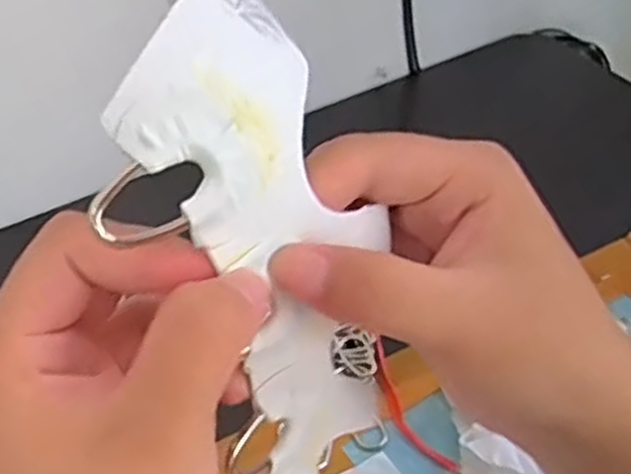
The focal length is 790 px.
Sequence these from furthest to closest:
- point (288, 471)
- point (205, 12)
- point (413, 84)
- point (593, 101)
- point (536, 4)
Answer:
point (536, 4), point (413, 84), point (593, 101), point (288, 471), point (205, 12)

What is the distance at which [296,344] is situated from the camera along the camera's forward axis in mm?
212

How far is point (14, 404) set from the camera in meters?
0.183

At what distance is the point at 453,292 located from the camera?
0.204 m

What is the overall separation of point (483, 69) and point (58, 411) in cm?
65.2

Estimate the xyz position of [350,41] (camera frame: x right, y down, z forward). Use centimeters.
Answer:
(3.0, -17.3, 72.9)

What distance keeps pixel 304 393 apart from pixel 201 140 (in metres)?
0.079

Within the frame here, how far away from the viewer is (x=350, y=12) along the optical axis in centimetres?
71.8

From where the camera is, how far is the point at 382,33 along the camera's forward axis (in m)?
0.728

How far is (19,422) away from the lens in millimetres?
180

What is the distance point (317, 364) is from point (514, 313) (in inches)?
2.18

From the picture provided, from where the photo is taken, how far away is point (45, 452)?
174 mm

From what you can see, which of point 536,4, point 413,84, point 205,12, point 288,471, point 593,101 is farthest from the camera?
point 536,4

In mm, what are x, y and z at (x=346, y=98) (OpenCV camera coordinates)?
(28, -128, 757)

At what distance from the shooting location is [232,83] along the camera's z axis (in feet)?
0.616

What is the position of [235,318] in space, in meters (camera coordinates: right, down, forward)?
(-0.018, 0.018, 0.175)

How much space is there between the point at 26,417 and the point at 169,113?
7.9 centimetres

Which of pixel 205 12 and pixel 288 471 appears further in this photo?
pixel 288 471

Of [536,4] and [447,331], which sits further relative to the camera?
[536,4]

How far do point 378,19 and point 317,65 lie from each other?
2.72 inches

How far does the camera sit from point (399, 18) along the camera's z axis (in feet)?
2.410

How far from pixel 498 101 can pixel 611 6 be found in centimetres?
28.9
